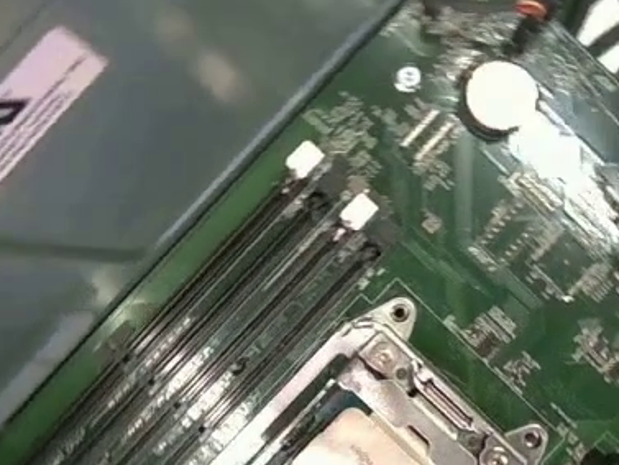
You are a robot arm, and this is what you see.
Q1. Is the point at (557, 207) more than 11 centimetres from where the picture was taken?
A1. yes

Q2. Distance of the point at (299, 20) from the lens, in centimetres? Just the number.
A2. 15.0

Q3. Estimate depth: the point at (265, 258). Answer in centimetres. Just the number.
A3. 19.5

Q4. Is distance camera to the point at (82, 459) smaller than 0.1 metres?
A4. no

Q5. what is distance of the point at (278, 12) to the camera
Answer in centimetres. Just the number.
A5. 13.5

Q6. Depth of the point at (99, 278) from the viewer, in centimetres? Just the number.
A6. 17.4

